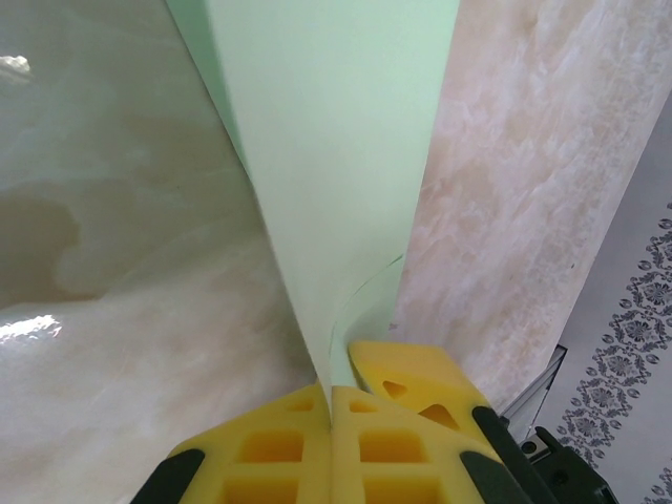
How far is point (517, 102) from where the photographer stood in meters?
0.207

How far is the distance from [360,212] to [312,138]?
0.127 ft

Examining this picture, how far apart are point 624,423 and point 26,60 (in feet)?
2.578

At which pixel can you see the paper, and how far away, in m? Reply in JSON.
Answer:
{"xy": [336, 158], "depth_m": 0.134}

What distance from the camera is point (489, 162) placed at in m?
0.211

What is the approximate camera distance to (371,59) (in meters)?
0.128

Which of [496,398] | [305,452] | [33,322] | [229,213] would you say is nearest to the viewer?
[305,452]

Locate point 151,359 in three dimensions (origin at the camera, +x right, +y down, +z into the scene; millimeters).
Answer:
(-50, 29, 115)

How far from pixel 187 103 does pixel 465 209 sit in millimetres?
158

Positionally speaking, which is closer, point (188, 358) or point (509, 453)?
point (509, 453)

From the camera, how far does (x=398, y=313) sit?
20.6 centimetres

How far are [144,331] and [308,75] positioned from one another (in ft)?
0.271

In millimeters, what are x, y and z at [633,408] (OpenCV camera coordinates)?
(448, 225, 600)

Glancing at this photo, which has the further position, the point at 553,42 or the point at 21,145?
the point at 553,42

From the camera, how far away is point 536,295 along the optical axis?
38.5cm

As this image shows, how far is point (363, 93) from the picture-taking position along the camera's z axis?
0.431 ft

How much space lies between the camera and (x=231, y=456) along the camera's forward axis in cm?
6.3

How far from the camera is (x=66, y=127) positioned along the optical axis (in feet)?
0.261
